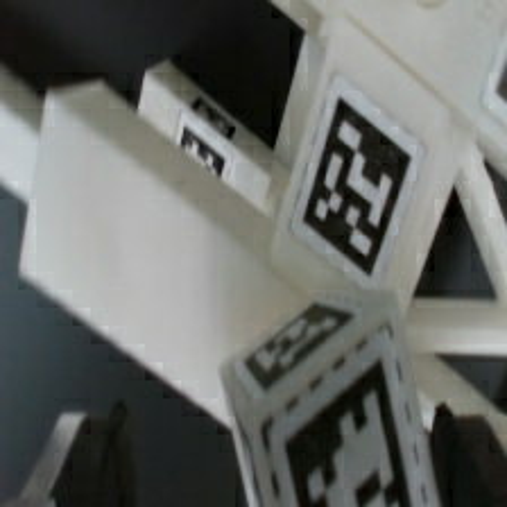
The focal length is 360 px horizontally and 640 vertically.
Operator: To lose sight of the tagged block at pixel [372, 179] as quickly as possible by panning, which way should the camera go, right or left?
Robot: left
Operator: Stretching a string straight from the camera to each, which of the tagged cube at pixel [324, 410] or the tagged block at pixel [372, 179] needs less string?
Robot: the tagged cube
